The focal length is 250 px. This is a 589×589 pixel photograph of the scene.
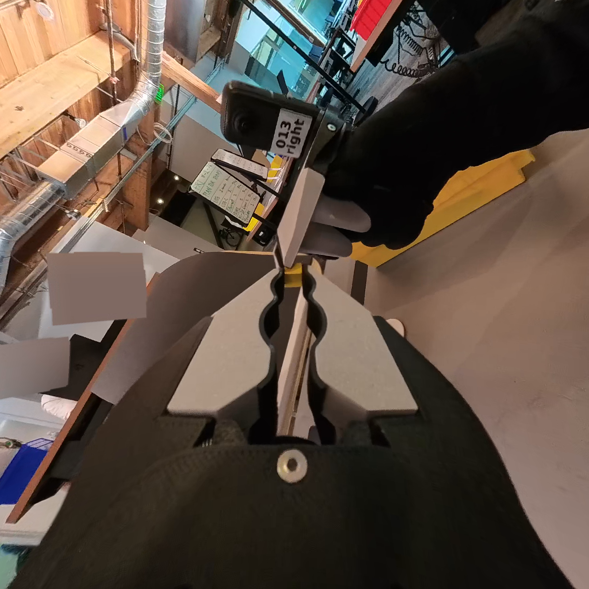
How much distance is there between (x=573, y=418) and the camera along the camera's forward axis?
0.208 metres

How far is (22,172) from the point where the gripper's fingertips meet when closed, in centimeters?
451.8

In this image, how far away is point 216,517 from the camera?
0.043 meters

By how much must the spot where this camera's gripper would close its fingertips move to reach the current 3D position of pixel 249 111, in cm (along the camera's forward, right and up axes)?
(5.7, -3.8, 13.9)

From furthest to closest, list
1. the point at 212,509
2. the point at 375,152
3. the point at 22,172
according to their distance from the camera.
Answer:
the point at 22,172
the point at 375,152
the point at 212,509

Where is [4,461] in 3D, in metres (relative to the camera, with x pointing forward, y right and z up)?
(1.016, -1.192, -0.688)

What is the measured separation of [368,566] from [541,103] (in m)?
0.295

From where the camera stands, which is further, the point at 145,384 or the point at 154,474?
the point at 145,384

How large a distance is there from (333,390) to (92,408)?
1.650 metres

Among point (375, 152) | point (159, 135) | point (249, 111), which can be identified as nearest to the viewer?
point (375, 152)

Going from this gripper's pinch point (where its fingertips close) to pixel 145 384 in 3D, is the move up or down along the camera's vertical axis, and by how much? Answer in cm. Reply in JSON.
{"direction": "down", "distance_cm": 4.1}

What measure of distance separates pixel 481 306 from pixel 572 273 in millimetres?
85

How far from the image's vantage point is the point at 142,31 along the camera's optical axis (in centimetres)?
302.6

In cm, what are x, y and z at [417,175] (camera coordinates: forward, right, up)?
(19.6, 9.8, 9.5)

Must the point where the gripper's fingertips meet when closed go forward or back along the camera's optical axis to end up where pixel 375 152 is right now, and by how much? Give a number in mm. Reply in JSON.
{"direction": "forward", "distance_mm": 30}

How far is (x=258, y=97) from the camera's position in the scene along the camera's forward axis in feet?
0.662

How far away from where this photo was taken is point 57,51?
2.851 meters

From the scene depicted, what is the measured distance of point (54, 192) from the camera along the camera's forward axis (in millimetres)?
2653

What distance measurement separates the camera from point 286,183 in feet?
8.556

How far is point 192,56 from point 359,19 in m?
3.753

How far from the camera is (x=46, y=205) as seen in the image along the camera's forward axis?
259.7 cm

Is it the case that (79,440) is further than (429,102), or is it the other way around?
(79,440)

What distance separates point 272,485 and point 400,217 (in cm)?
19.7

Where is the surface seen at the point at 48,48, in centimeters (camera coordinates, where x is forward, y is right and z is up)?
(273.8, -272.4, 272.7)

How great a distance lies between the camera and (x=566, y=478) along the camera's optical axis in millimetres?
199

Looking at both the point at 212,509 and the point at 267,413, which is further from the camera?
the point at 267,413

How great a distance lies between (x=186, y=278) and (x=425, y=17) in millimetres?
3680
